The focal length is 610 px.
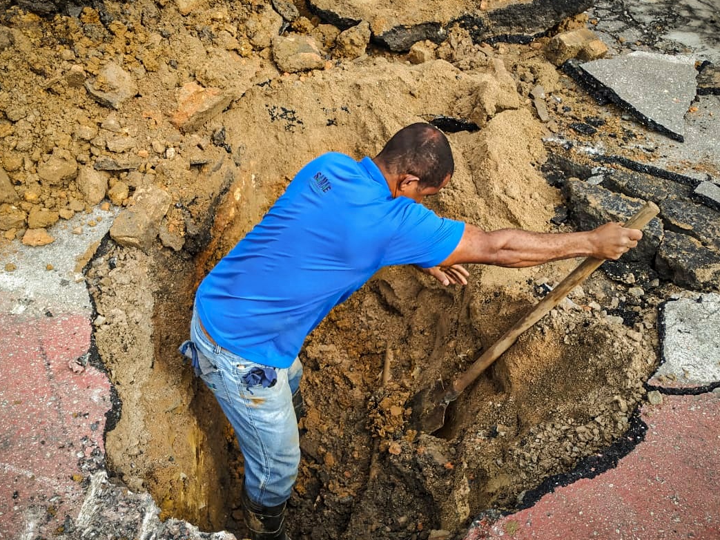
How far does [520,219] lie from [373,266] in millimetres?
1190

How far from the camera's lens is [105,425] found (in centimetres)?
253

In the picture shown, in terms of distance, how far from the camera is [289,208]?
240 centimetres

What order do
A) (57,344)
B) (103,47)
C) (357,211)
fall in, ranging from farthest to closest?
(103,47) → (57,344) → (357,211)

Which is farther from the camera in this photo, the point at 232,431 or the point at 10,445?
the point at 232,431

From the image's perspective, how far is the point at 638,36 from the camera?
189 inches

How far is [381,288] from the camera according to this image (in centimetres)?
370

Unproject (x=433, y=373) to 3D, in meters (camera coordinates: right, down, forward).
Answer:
(0.39, 0.55, 3.32)

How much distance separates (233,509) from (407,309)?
57.6 inches

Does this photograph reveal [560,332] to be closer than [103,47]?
Yes

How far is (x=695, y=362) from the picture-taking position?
2632 millimetres

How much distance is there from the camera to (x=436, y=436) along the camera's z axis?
3148 millimetres

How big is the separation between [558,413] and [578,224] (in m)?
1.10

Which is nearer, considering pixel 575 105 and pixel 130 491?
pixel 130 491

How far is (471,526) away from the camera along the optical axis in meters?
2.33

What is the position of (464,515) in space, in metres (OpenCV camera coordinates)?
(0.43, 1.02, 2.60)

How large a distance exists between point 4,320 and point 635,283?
298cm

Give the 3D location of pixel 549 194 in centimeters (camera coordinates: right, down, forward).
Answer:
(105, -42, 342)

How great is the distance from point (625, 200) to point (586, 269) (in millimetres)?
903

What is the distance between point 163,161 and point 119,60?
2.44 feet

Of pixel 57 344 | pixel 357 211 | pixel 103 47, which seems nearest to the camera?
pixel 357 211

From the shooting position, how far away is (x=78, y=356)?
2.69 meters

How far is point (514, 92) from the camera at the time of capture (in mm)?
3921
